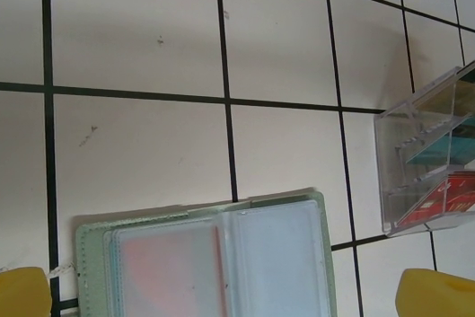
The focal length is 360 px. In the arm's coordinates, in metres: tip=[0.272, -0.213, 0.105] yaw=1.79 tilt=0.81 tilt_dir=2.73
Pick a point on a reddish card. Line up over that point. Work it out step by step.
Reddish card: at (166, 297)
Where the gripper would land: (121, 252)
Gap right in the image: about 0.024 m
Gap up in the image: about -0.024 m
Image right, in the arm's axes = (cos(yaw), sin(yaw)) = (cos(1.79), sin(1.79)) = (-0.217, 0.976)
Image up, in the arm's axes = (-sin(yaw), cos(yaw)) = (-0.976, -0.217)
Move = gap right * image right + gap up * image up = 0.024 * (-0.217, 0.976) + (-0.024) * (-0.976, -0.217) = (0.018, 0.029) m
New position = tip + move = (0.272, -0.213) + (0.018, 0.029) = (0.290, -0.184) m
Length of the move = sqrt(0.018^2 + 0.029^2) = 0.034 m
Lined up already (within 0.02 m)? 0.034 >= 0.02, so no
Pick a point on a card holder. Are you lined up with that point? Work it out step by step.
Card holder: at (283, 279)
Where the gripper would land: (121, 252)
Gap right in the image: about 0.098 m
Gap up in the image: about -0.021 m
Image right, in the arm's axes = (cos(yaw), sin(yaw)) = (cos(1.79), sin(1.79)) = (-0.217, 0.976)
Image up, in the arm's axes = (-sin(yaw), cos(yaw)) = (-0.976, -0.217)
Move = gap right * image right + gap up * image up = 0.098 * (-0.217, 0.976) + (-0.021) * (-0.976, -0.217) = (-0.001, 0.100) m
New position = tip + move = (0.272, -0.213) + (-0.001, 0.100) = (0.271, -0.113) m
Length of the move = sqrt((-0.001)^2 + 0.100^2) = 0.100 m
Lined up (within 0.02 m)? 0.100 >= 0.02, so no
